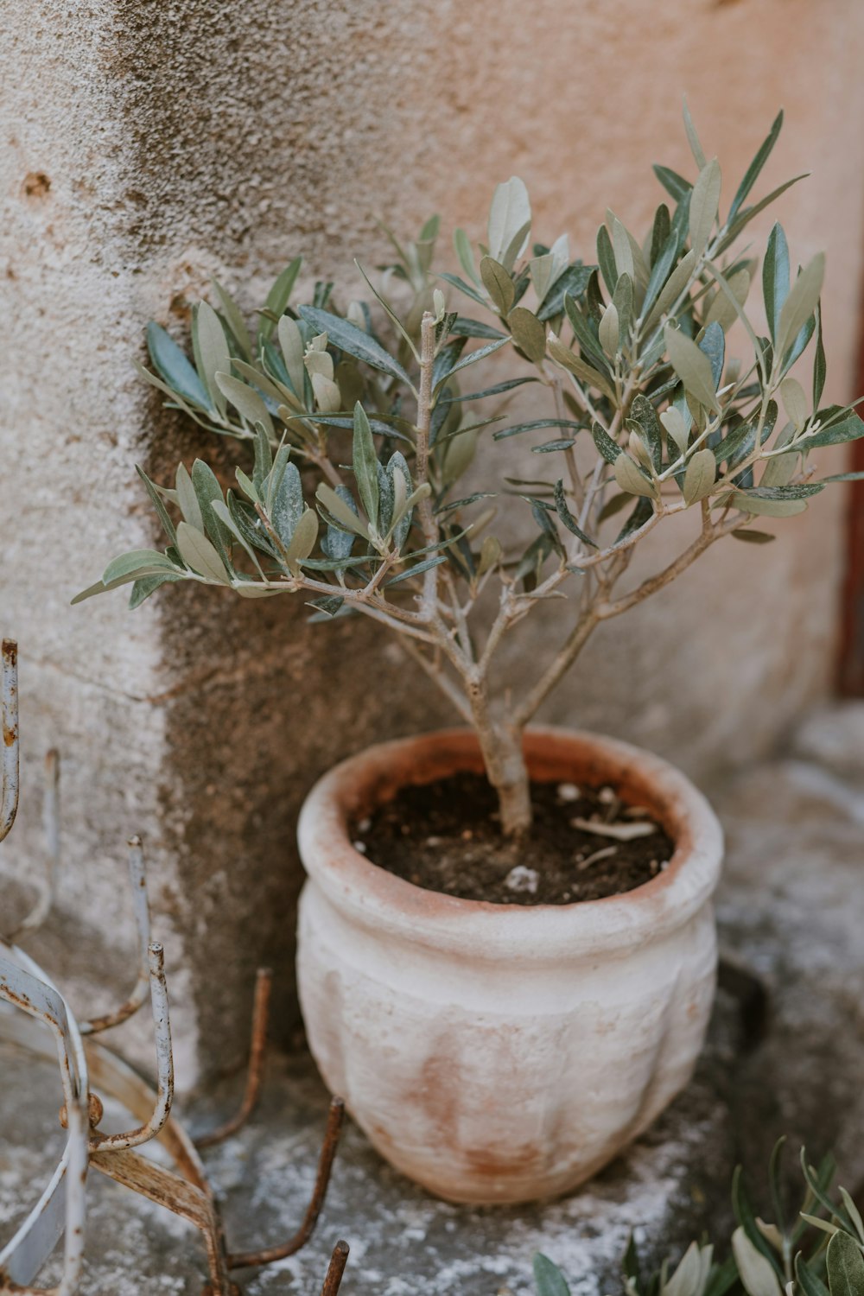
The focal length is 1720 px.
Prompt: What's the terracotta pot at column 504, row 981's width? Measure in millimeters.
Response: 212 millimeters

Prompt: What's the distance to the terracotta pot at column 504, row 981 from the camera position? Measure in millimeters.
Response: 845 millimeters

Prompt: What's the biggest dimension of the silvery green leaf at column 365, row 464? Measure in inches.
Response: 2.2 inches

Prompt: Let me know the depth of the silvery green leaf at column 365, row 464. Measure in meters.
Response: 0.769 meters

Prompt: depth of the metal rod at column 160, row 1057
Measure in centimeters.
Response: 77.8 centimeters

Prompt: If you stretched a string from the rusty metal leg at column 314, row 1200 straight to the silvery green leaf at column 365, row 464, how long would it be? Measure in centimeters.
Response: 38.6 centimeters

